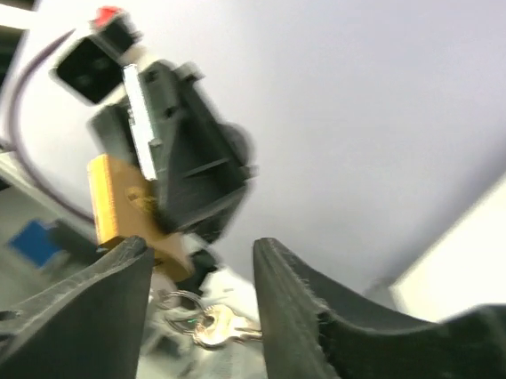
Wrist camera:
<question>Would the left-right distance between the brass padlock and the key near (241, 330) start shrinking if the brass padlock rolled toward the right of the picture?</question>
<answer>Yes.</answer>
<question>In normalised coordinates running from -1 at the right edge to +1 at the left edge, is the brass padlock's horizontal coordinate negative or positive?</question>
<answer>Positive.</answer>
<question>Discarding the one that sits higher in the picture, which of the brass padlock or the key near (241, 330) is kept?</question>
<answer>The key.</answer>
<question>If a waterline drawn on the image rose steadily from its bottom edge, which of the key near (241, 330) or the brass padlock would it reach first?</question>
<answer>The key.</answer>
